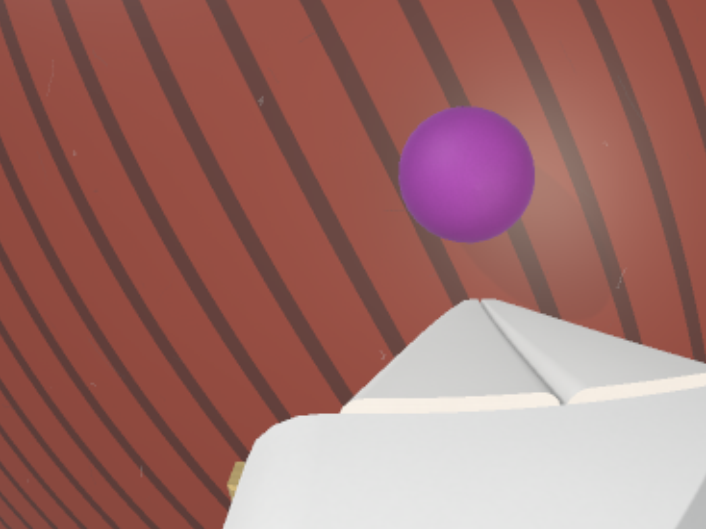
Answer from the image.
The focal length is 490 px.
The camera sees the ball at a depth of 13cm.
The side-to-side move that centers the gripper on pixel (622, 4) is 6cm right.
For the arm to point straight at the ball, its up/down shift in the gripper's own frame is 4cm up.
